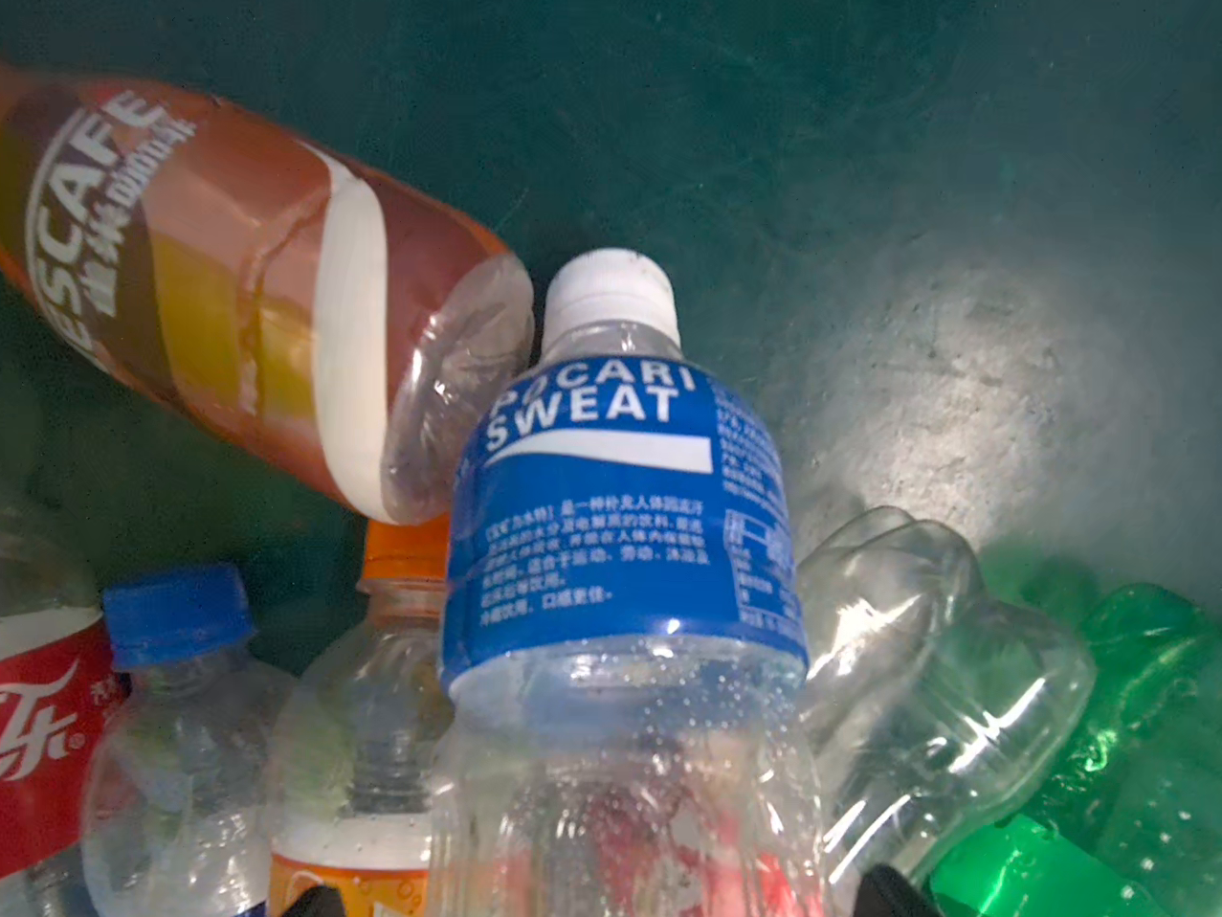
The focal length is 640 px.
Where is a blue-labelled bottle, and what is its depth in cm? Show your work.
Pixel: (625, 525)
Endpoints: (443, 653), (804, 653)
Span in pixels = 804 − 443 = 361 px
Physical span ≈ 5.1 cm
Depth = focal length × physical span ÷ span in pixels = 640 × 5.1 ÷ 361 = 9.0 cm
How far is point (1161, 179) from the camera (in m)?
0.149
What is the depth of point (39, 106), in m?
0.121
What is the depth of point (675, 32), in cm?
15.0
